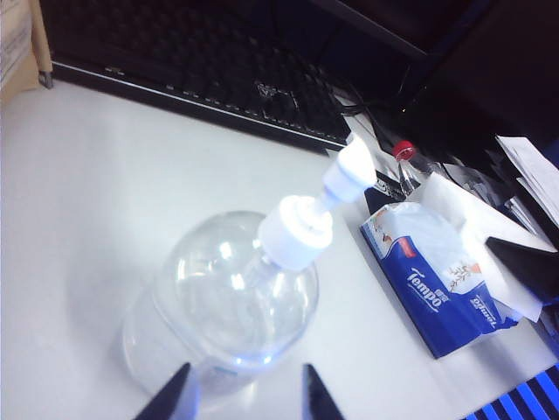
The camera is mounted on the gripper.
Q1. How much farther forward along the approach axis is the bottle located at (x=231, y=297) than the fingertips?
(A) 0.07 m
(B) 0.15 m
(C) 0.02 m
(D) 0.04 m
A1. (A)

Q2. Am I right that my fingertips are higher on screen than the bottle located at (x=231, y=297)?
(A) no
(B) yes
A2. (A)

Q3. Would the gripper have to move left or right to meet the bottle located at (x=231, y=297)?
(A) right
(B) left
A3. (B)

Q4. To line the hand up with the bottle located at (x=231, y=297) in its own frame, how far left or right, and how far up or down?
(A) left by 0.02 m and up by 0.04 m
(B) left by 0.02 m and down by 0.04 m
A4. (B)

